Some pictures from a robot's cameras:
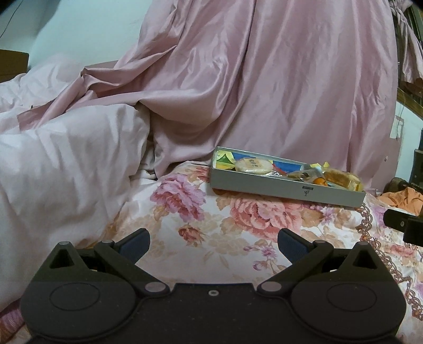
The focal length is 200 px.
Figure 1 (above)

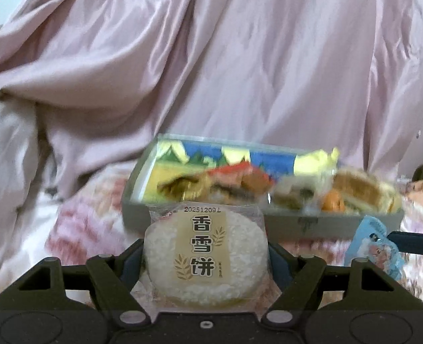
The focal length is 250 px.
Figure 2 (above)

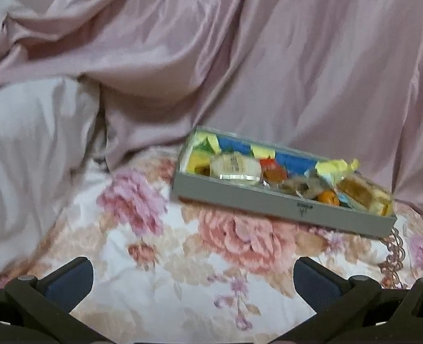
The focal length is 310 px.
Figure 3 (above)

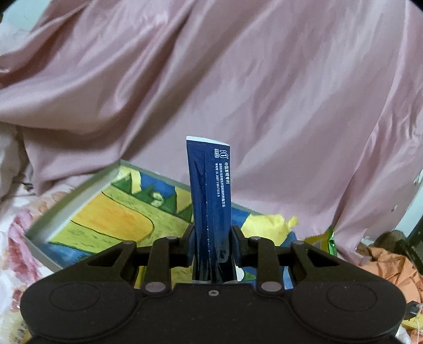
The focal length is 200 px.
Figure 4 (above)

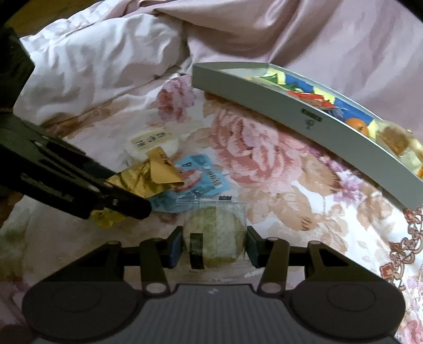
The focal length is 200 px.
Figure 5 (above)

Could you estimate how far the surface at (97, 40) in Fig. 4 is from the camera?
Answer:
24.1 centimetres
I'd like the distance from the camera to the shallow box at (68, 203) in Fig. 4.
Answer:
21.7 centimetres
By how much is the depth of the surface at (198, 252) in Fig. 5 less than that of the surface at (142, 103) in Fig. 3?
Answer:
41.4 centimetres
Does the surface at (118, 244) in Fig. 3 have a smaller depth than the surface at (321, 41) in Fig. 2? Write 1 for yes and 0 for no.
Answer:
1
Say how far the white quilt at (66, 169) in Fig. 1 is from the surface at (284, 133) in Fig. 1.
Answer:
62.9 centimetres
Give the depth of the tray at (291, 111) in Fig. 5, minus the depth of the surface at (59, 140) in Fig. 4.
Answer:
-7.1 centimetres
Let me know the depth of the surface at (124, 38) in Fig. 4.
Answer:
24.3 centimetres
